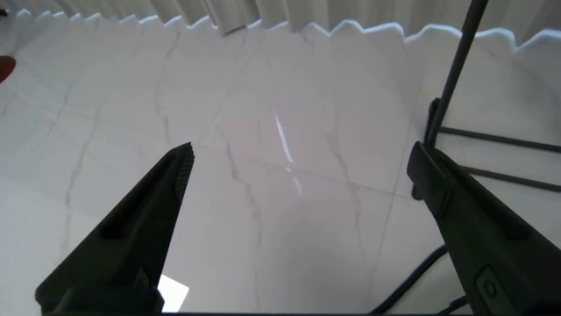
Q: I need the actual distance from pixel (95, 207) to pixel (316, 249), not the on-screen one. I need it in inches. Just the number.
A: 34.9
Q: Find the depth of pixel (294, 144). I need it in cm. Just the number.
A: 108.8
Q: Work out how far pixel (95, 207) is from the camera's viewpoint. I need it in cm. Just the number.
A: 111.9
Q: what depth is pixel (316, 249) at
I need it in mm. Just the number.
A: 881
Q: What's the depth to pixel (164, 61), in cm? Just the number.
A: 149.9
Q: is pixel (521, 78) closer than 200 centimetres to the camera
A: yes
